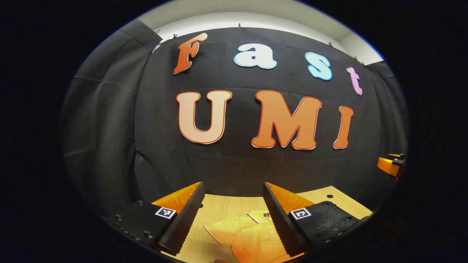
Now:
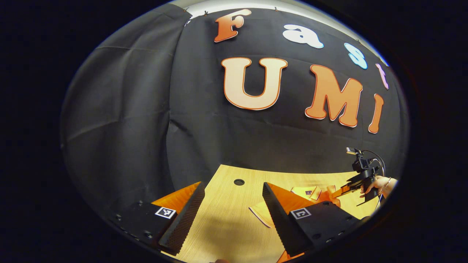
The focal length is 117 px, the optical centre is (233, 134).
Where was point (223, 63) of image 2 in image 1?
[177, 97]
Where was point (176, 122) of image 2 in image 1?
[141, 153]
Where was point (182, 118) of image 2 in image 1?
[146, 149]
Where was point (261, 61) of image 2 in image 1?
[208, 95]
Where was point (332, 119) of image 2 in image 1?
[283, 145]
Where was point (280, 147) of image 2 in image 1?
[233, 176]
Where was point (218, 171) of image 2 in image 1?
hidden
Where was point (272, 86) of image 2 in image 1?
[217, 120]
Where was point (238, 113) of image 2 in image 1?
[192, 146]
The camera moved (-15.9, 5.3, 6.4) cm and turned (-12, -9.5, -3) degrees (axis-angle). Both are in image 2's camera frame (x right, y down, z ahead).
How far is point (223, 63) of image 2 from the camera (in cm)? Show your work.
Same point in image 1: (177, 97)
Lens distortion: too large to triangulate
Depth by eye ~ 52.9 cm
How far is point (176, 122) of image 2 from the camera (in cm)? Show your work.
Same point in image 1: (141, 153)
Lens distortion: too large to triangulate
Depth by eye ~ 60.0 cm
